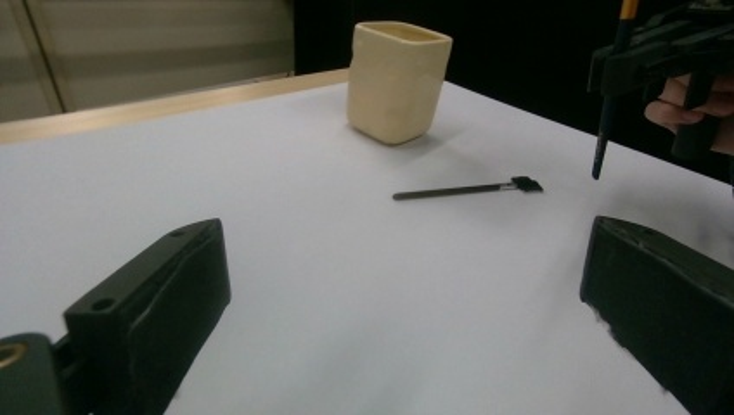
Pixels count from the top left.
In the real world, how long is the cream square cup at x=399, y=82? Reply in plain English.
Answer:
It's about 13.9 centimetres long.
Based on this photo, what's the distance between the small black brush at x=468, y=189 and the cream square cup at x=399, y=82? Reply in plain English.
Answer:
roughly 12.3 centimetres
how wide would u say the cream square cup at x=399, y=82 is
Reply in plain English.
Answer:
About 9.7 centimetres across.
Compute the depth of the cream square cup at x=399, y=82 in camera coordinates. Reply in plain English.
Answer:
Looks like 36.4 centimetres.
